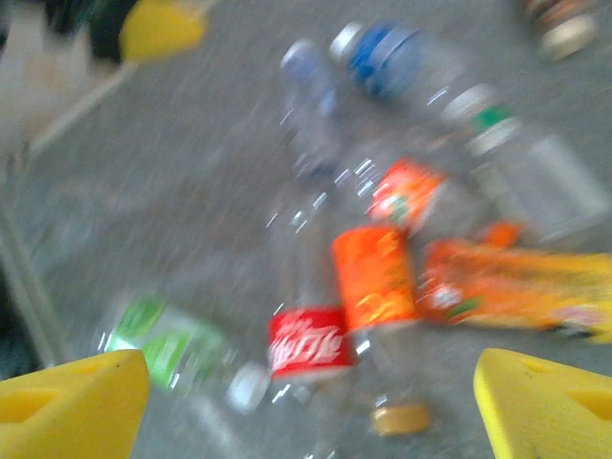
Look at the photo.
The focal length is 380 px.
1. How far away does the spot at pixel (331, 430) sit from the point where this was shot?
Estimated at 29.8 centimeters.
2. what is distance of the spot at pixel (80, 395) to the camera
The depth is 6.8 centimeters.
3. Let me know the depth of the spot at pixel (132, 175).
47.8 centimeters from the camera.
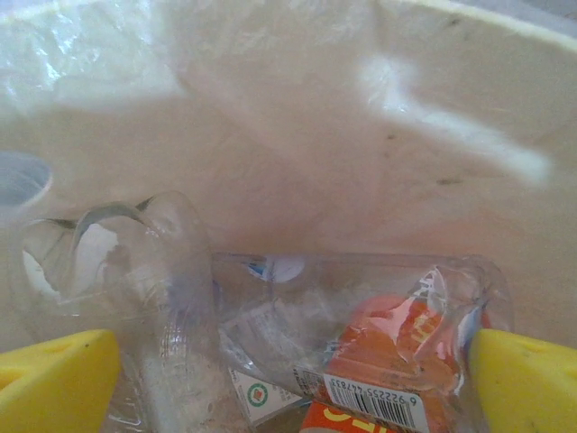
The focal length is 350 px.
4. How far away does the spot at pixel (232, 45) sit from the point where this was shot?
Estimated at 8.6 centimeters.
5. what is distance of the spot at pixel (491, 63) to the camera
The depth is 7.2 centimeters.
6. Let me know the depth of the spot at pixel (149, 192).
13.1 centimeters from the camera.
